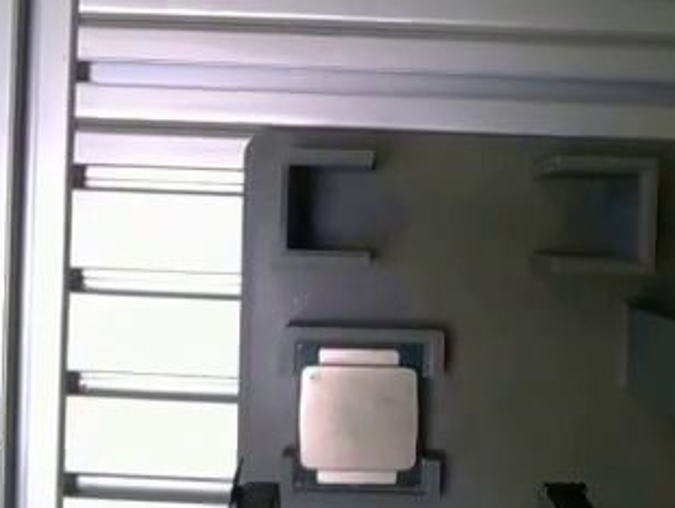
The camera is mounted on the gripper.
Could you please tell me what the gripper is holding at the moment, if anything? Nothing
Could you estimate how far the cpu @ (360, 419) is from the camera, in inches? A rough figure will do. 12
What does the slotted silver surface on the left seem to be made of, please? Metal, probably aluminium
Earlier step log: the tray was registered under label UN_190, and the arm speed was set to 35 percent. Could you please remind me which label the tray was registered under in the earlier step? The tray was registered under label UN_190.
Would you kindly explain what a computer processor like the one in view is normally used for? It is normally used to carry out a computer's instructions and calculations.
